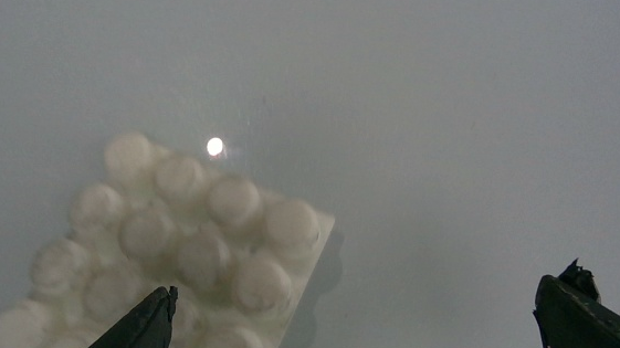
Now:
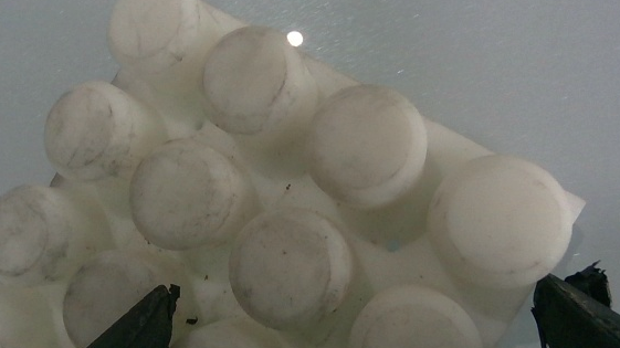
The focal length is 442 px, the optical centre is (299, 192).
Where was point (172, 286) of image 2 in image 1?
on the gripper
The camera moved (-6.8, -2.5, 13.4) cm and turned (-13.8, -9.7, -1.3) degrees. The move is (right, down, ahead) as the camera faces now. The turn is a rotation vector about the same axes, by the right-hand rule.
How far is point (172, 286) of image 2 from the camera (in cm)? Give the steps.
In image 1: it moves with the camera, so can't triangulate
Estimated depth: about 10.5 cm
